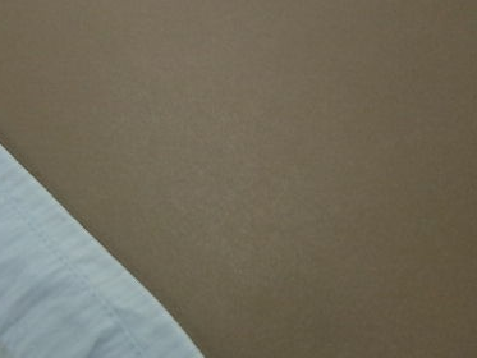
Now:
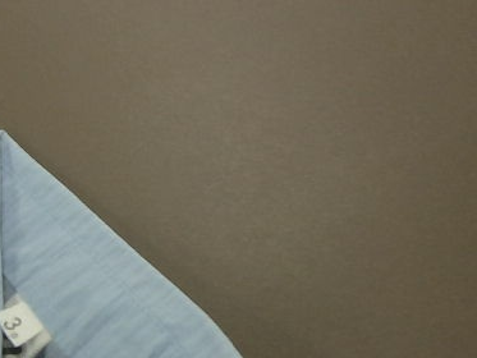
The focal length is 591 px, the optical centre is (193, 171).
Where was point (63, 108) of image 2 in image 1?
[36, 73]
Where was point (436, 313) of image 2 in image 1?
[466, 323]
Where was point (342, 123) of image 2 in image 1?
[354, 105]
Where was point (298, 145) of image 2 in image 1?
[305, 127]
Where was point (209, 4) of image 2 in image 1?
out of view
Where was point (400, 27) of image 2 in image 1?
[417, 7]
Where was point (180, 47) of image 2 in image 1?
[173, 15]
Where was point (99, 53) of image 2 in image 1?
[79, 15]
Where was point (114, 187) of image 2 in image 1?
[92, 164]
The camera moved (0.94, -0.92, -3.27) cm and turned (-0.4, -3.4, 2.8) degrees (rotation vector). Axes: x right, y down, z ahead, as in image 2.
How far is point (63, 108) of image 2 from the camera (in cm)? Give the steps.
Same point in image 1: (36, 73)
Lens distortion: small
Corrected for the turn = (36, 73) rotated by (0.4, 3.4, -2.8) degrees = (68, 77)
Shift in y = 77 - 108 = -31 px
Pixels from centre = 77 - 171 = -94 px
Depth = (focal length * move down - pixels from centre * move ahead) / shift = (591 * (-0.92) - (-94) * (-3.27)) / (-31) = (-543.72 - 307.38) / (-31) = -851.1 / (-31) = 27.5 cm
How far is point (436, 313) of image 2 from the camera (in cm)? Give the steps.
Same point in image 1: (466, 323)
Lens distortion: small
Corrected for the turn = (466, 323) rotated by (0.4, 3.4, -2.8) degrees = (517, 308)
Shift in x = 517 - 436 = 81 px
Pixels from centre = 517 - 193 = 324 px
Depth = (focal length * move right - pixels from centre * move ahead) / shift = (591 * 0.94 - 324 * (-3.27)) / 81 = (555.54 - (-1059.48)) / 81 = 1615.02 / 81 = 19.9 cm
